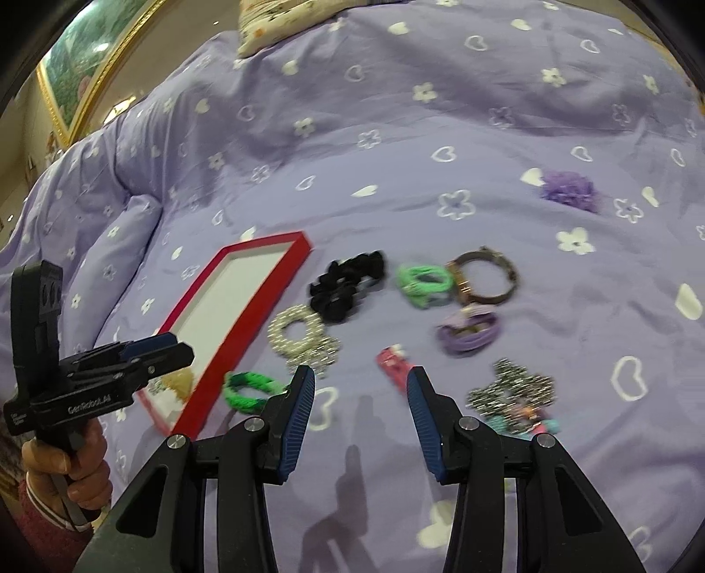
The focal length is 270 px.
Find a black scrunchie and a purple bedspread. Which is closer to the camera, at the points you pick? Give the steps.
Black scrunchie: pixel (334, 293), depth ≈ 25.8 cm
Purple bedspread: pixel (400, 130), depth ≈ 41.2 cm
Compare the depths: 25.8 < 41.2
Closer to the camera: black scrunchie
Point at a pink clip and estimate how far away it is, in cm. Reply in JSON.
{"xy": [392, 361], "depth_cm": 20.2}
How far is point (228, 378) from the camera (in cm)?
23.8
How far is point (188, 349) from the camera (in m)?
0.174
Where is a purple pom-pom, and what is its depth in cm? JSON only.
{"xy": [566, 187], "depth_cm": 21.8}
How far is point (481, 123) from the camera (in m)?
0.353
